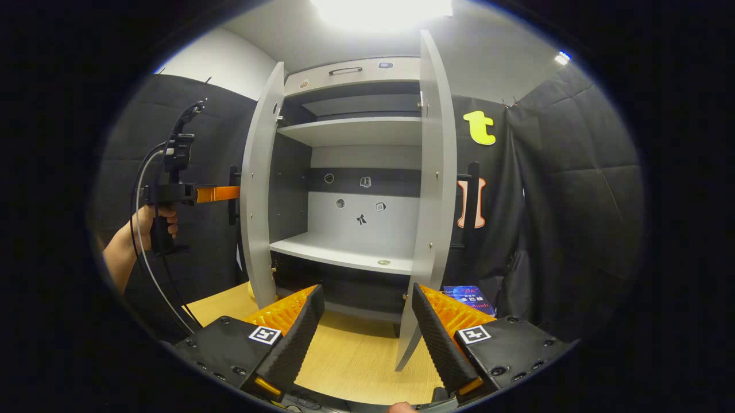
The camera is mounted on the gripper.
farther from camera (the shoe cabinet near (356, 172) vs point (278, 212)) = The shoe cabinet near (356, 172).
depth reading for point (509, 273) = 74.8cm.
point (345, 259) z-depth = 50.8cm.
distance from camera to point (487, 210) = 83.6cm.
